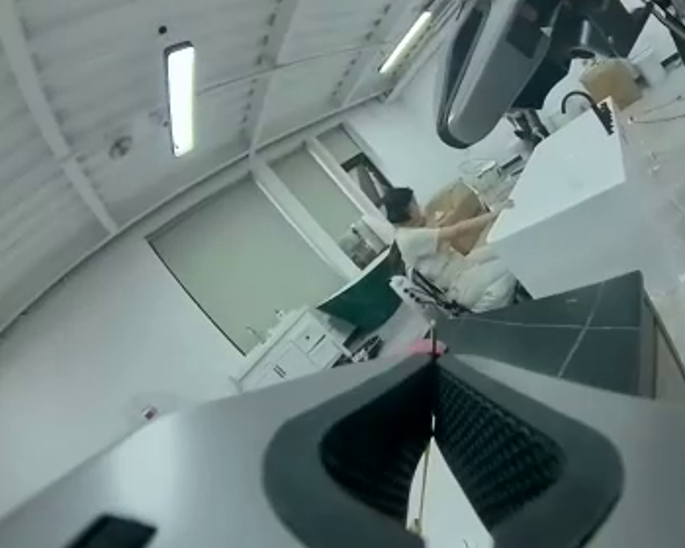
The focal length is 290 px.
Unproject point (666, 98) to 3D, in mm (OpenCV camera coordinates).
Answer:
(3032, -1599, 1386)

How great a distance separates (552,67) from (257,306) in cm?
367.2

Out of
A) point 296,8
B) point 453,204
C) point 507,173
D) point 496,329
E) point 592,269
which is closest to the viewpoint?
point 496,329

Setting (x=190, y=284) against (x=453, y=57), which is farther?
(x=190, y=284)

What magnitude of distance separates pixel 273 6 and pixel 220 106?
1156 millimetres

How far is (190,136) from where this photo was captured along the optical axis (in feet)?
7.474

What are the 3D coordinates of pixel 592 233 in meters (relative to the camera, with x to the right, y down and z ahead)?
(0.956, -0.121, 0.875)

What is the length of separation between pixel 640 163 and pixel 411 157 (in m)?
4.031

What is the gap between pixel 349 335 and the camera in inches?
144.16

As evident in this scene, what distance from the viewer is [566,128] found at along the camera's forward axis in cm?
160.7

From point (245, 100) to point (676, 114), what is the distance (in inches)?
166.12

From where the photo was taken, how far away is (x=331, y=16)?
7.696 ft

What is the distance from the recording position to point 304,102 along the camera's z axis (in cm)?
377.2

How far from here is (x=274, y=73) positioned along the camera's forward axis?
8.002 ft

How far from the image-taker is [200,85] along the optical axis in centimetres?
224.7

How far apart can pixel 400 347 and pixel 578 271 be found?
1.799 m

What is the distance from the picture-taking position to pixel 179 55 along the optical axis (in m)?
1.444

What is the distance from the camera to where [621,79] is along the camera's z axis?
1874 mm

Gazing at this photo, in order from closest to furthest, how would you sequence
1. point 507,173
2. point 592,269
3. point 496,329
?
point 496,329
point 592,269
point 507,173

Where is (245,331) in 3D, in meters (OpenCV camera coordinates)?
(-1.093, 0.656, 3.478)

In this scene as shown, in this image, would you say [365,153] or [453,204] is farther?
[365,153]

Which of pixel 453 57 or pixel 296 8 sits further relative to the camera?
pixel 296 8

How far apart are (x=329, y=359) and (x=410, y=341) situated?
37.83 inches
